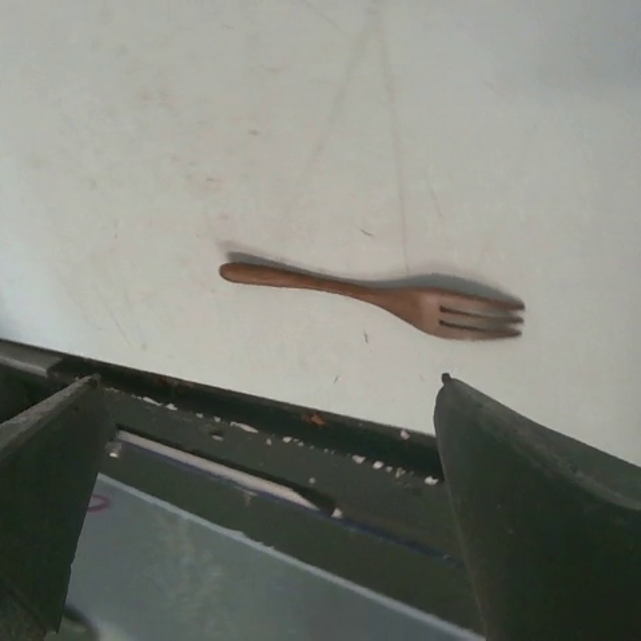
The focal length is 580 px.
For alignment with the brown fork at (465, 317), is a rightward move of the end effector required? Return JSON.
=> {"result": true}
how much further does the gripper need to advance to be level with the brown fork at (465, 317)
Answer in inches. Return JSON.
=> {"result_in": 3.2}
